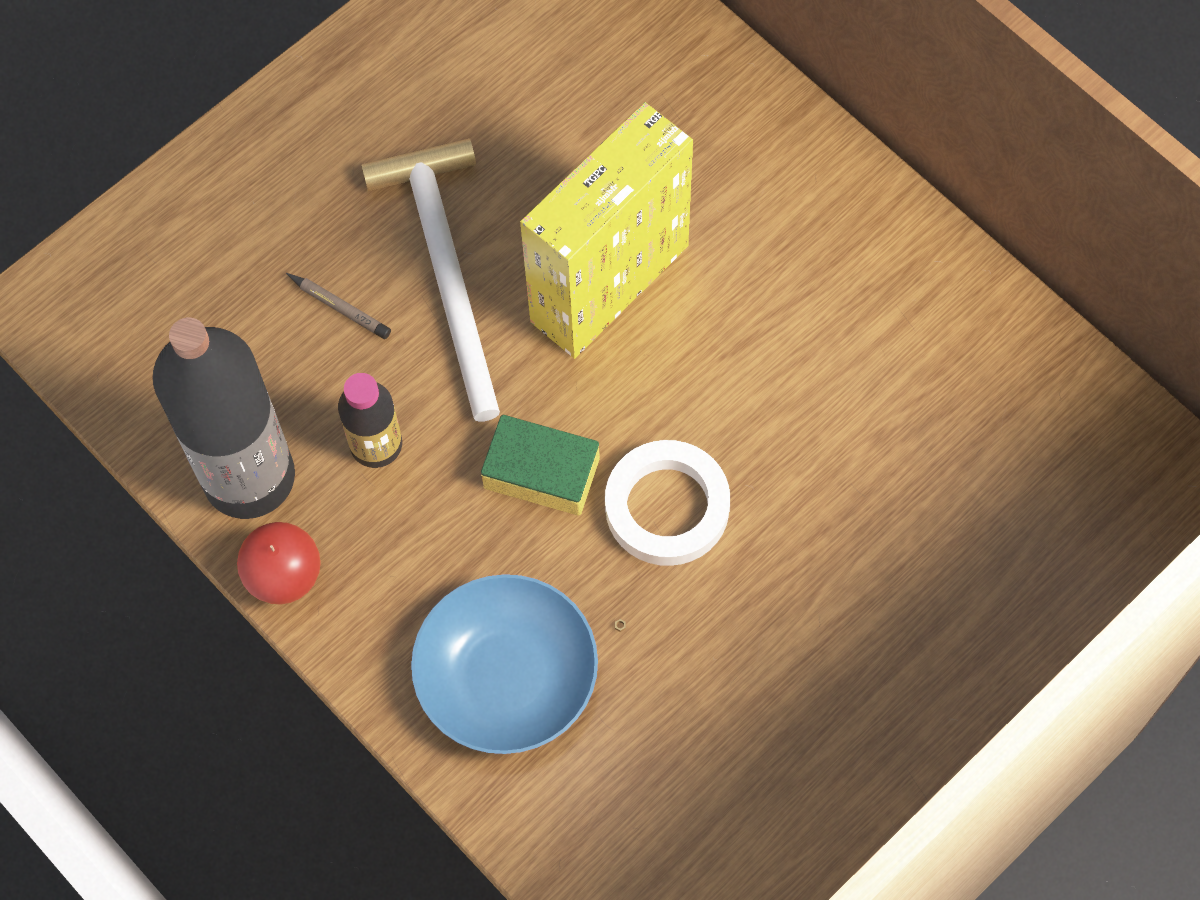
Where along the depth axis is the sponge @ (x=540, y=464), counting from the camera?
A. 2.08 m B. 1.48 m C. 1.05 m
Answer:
A
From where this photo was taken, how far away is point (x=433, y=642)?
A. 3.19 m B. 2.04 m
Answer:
B
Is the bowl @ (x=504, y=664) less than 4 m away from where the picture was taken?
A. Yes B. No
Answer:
A
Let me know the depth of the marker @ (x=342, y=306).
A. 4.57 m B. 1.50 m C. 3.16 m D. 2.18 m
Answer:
D
